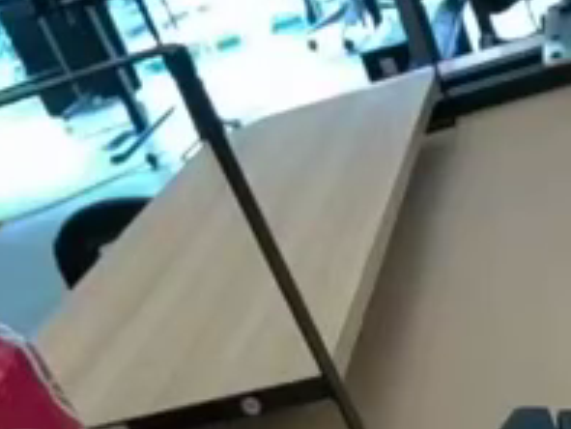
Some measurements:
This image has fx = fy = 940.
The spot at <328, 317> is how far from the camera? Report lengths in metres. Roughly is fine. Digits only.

0.41

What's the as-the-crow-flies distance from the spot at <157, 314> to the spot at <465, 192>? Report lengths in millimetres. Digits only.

218

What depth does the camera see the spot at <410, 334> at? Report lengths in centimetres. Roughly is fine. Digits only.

46

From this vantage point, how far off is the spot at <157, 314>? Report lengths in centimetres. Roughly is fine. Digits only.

49

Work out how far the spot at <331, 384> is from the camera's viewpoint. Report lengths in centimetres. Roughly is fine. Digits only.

37

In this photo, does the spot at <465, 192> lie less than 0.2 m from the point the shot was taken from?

No

